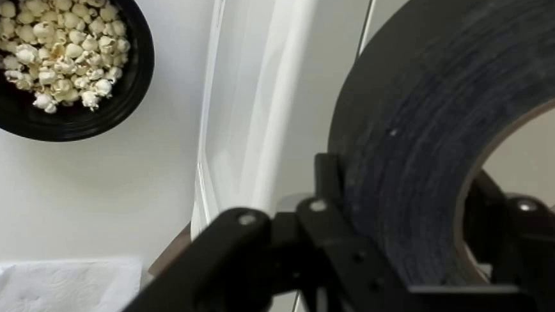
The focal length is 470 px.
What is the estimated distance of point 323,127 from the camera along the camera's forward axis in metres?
0.26

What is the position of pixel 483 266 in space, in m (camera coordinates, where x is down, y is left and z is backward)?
(0.033, -0.062, -0.140)

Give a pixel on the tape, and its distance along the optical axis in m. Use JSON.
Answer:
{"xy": [455, 78], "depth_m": 0.120}

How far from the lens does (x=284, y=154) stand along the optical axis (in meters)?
0.27

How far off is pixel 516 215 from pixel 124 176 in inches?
20.96

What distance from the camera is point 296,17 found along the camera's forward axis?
0.24 m

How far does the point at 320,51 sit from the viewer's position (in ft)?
0.80

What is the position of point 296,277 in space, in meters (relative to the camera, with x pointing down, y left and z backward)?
(0.031, -0.005, -0.123)

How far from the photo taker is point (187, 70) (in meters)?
0.55

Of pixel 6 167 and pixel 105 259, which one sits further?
pixel 105 259

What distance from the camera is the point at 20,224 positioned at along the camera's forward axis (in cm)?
58.4

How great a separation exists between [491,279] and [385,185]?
3.9cm

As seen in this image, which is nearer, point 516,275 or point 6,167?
point 516,275

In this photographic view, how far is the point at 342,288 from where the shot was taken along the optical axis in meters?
0.09

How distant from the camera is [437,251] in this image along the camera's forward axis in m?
0.14

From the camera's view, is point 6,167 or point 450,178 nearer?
point 450,178

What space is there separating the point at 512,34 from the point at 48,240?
60.8cm

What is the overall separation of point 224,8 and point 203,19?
5.9cm
